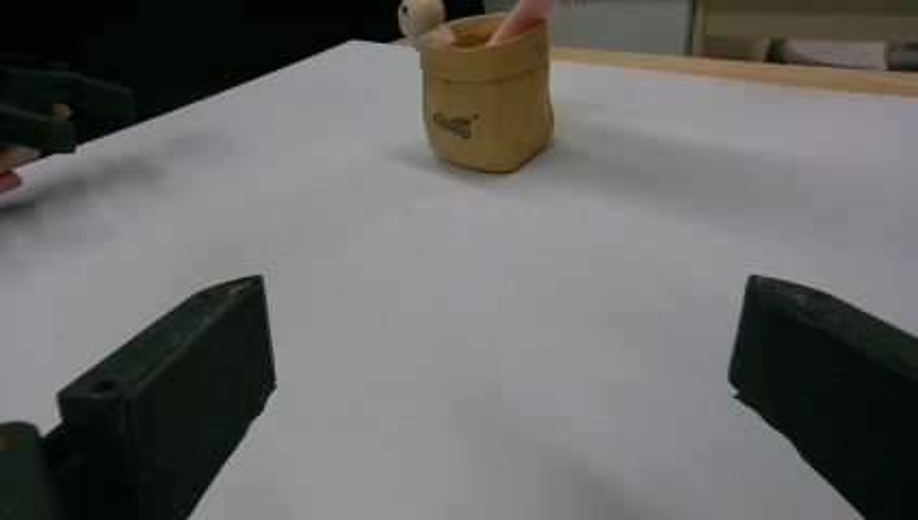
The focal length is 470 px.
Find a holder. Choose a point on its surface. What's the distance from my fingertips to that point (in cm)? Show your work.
Where the fingertips would meet: at (495, 287), depth ≈ 11.2 cm
Holder: at (488, 96), depth ≈ 26.1 cm
Ahead = object depth − fingertip depth = 26.1 − 11.2 = 14.9 cm
Right of the fingertips ≈ 0.8 cm
Down from the fingertips ≈ -9.7 cm
Total distance = √(ahead² + right² + down²) = √(14.9² + 0.8² + (-9.7)²) = 17.8 cm
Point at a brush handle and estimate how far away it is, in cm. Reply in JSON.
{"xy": [518, 22], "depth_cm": 26.7}
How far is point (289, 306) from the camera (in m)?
0.229
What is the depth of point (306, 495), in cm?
15.1
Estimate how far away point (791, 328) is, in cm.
7.7
